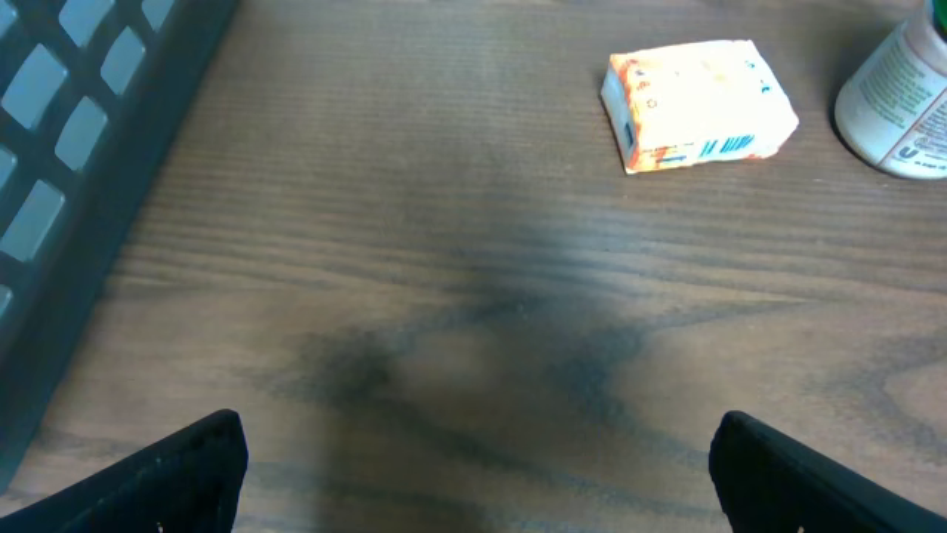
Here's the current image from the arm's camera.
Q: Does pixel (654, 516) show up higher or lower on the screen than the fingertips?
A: lower
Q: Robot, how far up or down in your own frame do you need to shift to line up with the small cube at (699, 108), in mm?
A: 43 up
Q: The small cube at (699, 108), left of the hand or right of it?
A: right
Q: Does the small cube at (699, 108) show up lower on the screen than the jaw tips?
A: no
